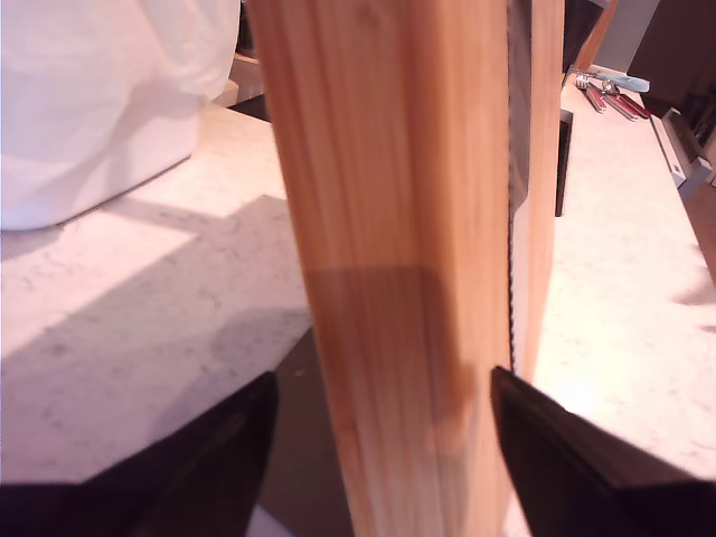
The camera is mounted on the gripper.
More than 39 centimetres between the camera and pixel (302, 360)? Nope
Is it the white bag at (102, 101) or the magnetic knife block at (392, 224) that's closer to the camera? The magnetic knife block
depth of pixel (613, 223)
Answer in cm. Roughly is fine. 49 centimetres
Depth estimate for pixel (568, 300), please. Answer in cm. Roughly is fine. 36 centimetres
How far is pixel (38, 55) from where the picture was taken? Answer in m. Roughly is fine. 0.25 metres
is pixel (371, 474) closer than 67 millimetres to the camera Nope
